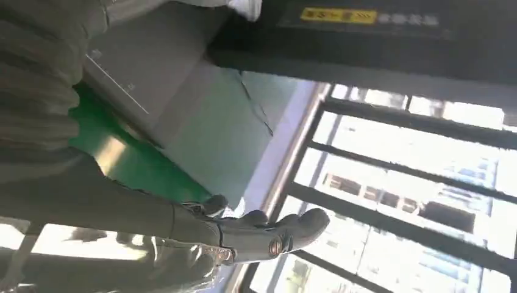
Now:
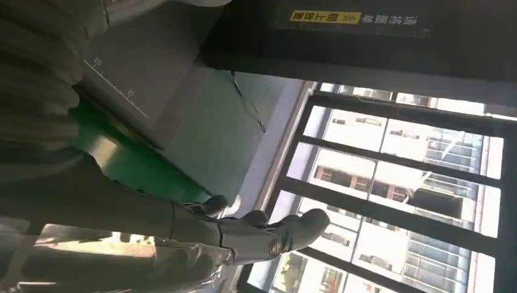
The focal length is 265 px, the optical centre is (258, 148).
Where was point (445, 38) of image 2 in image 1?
[466, 40]
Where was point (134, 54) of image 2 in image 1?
[136, 48]
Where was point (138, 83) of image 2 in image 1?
[140, 79]
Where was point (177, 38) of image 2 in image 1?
[182, 34]
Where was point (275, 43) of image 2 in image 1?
[283, 42]
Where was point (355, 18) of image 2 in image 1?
[369, 17]
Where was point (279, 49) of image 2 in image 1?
[288, 48]
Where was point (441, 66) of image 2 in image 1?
[462, 70]
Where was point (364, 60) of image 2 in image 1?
[377, 61]
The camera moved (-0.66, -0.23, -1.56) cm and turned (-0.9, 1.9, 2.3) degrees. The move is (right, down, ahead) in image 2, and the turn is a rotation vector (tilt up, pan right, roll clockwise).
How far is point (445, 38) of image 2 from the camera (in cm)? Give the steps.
Same point in image 1: (466, 40)
Lens distortion: small
Corrected for the turn = (466, 40) rotated by (0.9, -1.9, -2.3) degrees = (449, 30)
Disparity in y = 30 - 38 = -8 px, too small to triangulate
Depth by eye ≈ 27.8 cm
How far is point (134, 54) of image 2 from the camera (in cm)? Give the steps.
Same point in image 1: (136, 48)
Lens distortion: small
Corrected for the turn = (136, 48) rotated by (0.9, -1.9, -2.3) degrees = (120, 47)
Disparity in x = 120 - 134 = -14 px
Pixels from centre = 120 - 258 = -138 px
Depth = (focal length · move right - pixels from centre · move ahead) / disparity = (265 · (-0.66) - (-138) · (-1.56)) / (-14) = (-174.9 - 215.28) / (-14) = -390.18 / (-14) = 27.9 cm
